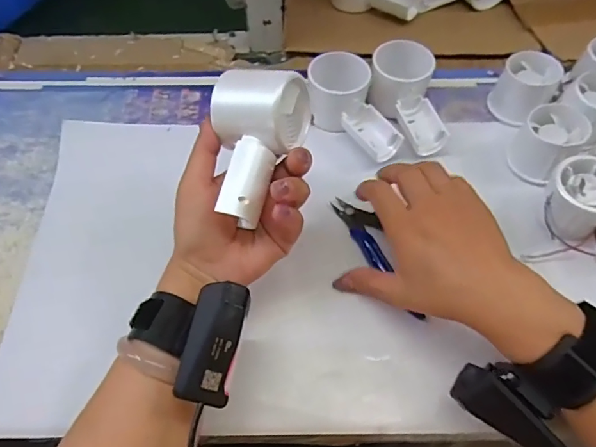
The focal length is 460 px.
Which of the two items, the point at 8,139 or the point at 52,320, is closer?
the point at 52,320

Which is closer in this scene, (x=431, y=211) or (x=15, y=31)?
(x=431, y=211)

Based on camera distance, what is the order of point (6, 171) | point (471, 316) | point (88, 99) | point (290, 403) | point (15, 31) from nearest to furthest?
point (471, 316), point (290, 403), point (6, 171), point (88, 99), point (15, 31)

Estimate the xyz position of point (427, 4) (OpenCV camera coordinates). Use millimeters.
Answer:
(162, -274, 585)

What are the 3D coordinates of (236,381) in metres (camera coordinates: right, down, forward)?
(-0.046, 0.117, 0.340)

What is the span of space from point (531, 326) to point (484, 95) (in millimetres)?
297

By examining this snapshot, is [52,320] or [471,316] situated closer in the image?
[471,316]

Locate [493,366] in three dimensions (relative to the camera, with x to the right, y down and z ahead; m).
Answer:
(0.136, 0.100, 0.327)

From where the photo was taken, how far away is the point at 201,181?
32.1 cm

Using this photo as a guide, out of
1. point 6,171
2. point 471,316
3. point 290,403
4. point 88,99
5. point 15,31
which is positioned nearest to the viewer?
point 471,316

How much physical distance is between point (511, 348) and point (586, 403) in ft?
0.166

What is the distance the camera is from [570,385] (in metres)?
0.287

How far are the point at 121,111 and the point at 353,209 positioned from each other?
0.268 m

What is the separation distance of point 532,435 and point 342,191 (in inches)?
9.31

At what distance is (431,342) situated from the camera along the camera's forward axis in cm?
35.5

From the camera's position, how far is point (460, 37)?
0.579 meters

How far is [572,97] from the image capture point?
0.436 metres

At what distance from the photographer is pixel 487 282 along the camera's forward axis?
0.302 meters

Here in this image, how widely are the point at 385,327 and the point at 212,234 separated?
0.506 feet

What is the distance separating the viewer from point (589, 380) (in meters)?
0.279

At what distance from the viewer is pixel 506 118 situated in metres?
0.475

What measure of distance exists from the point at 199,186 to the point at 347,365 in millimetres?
176

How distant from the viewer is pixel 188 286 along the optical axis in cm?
31.2
